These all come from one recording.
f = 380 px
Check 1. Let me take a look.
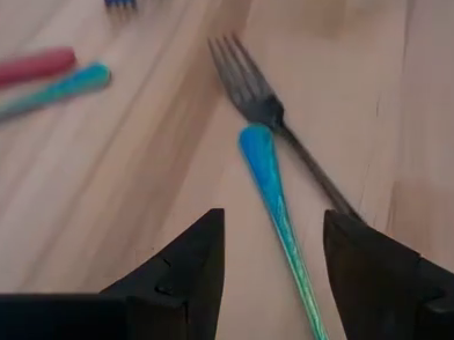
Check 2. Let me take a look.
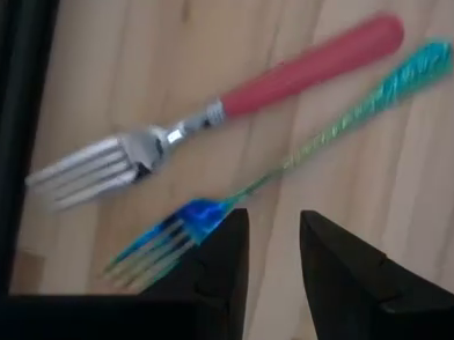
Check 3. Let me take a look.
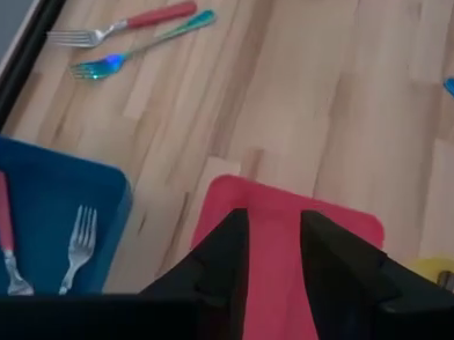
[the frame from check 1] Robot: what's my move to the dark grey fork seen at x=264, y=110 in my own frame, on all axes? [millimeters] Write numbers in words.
one millimetre left / nine millimetres up / one hundred twenty-nine millimetres forward
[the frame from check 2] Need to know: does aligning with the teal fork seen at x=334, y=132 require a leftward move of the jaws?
no
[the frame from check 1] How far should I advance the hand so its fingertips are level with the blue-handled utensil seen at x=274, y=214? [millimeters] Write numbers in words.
seventy-five millimetres
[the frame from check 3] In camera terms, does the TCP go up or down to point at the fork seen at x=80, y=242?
down
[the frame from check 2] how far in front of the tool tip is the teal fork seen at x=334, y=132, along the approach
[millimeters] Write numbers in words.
eighty-six millimetres
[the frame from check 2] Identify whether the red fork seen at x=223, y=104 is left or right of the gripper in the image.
left
